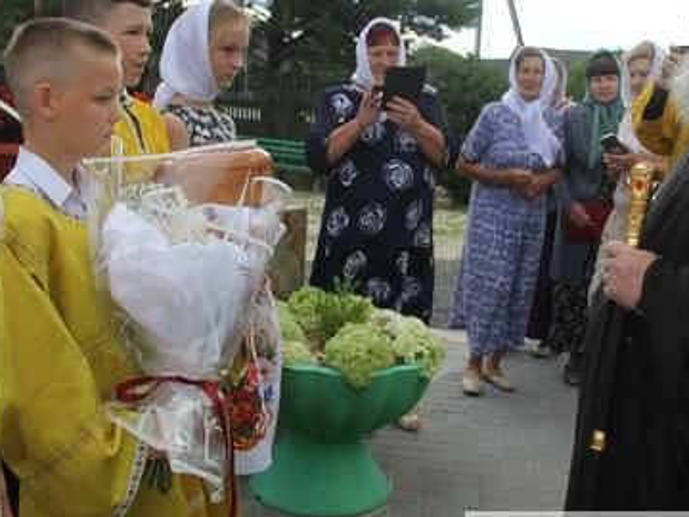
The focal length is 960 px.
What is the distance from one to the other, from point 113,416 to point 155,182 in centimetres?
53

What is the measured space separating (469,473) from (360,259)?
1175mm

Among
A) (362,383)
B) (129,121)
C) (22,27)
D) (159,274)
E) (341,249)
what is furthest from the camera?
(341,249)

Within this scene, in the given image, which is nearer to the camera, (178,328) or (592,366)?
(178,328)

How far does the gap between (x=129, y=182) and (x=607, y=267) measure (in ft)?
3.78

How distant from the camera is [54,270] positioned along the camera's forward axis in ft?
7.16

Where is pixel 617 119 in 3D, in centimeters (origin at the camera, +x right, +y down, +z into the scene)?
(175, -89, 606)

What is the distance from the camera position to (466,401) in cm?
576

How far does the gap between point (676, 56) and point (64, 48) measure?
323 centimetres

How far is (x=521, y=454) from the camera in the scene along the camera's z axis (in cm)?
499

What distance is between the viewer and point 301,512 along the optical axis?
401 centimetres

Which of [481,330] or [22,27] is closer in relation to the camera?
[22,27]

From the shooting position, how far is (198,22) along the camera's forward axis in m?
3.84

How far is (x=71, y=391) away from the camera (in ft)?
6.83

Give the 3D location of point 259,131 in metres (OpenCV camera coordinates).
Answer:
(-2.04, -3.08, 23.23)

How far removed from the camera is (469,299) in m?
5.92

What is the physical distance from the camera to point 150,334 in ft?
6.78

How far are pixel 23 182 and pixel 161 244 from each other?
43 cm

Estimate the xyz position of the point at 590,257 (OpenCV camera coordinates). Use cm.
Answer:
(159, -1, 613)

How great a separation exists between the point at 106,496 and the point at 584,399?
119 centimetres

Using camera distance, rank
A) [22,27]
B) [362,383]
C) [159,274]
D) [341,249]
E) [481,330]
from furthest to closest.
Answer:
[481,330], [341,249], [362,383], [22,27], [159,274]

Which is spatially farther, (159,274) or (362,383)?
(362,383)

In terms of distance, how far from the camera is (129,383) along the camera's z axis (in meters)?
2.17
